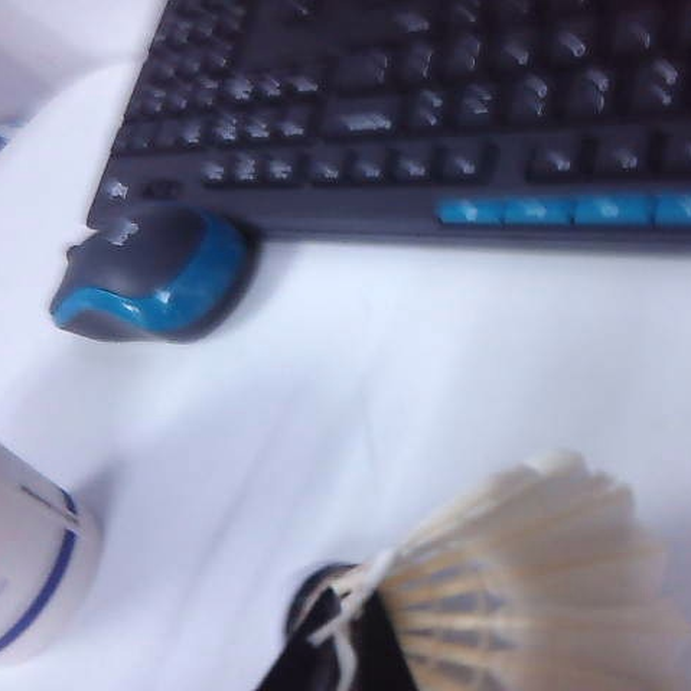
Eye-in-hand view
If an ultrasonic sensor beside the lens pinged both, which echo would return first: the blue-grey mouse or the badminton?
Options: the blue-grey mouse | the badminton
the badminton
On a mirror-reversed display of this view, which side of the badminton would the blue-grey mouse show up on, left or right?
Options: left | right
right
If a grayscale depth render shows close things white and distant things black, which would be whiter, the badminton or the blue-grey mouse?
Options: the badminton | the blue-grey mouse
the badminton
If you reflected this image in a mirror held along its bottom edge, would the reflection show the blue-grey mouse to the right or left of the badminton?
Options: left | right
left
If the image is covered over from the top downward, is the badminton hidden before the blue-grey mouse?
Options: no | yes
no
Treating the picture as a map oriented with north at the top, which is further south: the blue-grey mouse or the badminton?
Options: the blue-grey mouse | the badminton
the badminton
